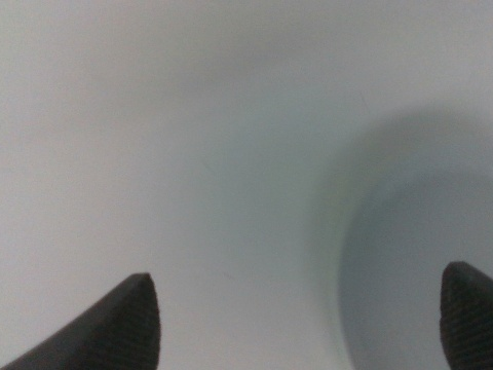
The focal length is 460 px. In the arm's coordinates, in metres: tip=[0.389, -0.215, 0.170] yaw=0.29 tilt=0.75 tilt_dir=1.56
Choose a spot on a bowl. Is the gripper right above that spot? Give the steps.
Bowl: at (463, 236)
Going straight down, the gripper lands at: (230, 332)
Error right in the picture ≈ 0.154 m
Error up in the picture ≈ 0.057 m
Picture right, in the arm's axes = (cos(yaw), sin(yaw)) = (cos(0.29), sin(0.29)) = (0.958, 0.286)
Picture up, in the arm's axes = (-sin(yaw), cos(yaw)) = (-0.286, 0.958)
Move = error right × picture right + error up × picture up = 0.154 × (0.958, 0.286) + 0.057 × (-0.286, 0.958) = (0.131, 0.099) m
Target = tip + move = (0.389, -0.215) + (0.131, 0.099) = (0.520, -0.116) m
Length of the move = √(0.131² + 0.099²) = 0.164 m
Lined up (within 0.02 m)? 0.164 ≥ 0.02, so no
